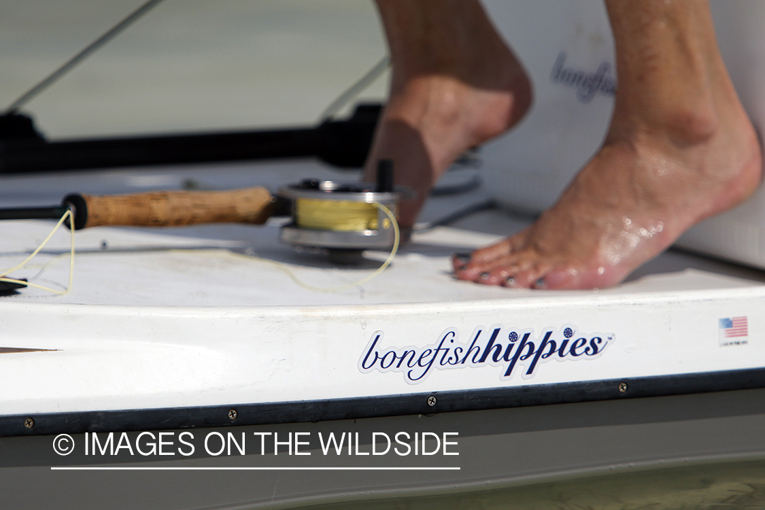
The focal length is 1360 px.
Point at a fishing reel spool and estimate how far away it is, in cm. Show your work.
Position in the image: (344, 215)
Opposite edges: (281, 227), (411, 195)
Size in the image = sqrt((411 - 281)^2 + (227 - 195)^2) = 134 px
True size ≈ 10.3 cm
Depth = focal length * true size / size in the image = 1360 * 10.3 / 134 = 104.5 cm
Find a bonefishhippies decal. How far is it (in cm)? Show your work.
Position in the image: (483, 351)
Opposite edges: (359, 361), (611, 340)
Size in the image = sqrt((611 - 359)^2 + (361 - 340)^2) = 253 px
True size ≈ 16.9 cm
Depth = focal length * true size / size in the image = 1360 * 16.9 / 253 = 90.8 cm
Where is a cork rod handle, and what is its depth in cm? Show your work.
Position in the image: (173, 208)
Opposite edges: (64, 202), (273, 205)
Size in the image = sqrt((273 - 64)^2 + (205 - 202)^2) = 209 px
True size ≈ 16.1 cm
Depth = focal length * true size / size in the image = 1360 * 16.1 / 209 = 104.8 cm
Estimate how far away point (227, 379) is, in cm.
86.9
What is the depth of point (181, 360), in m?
0.86
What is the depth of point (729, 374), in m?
0.96
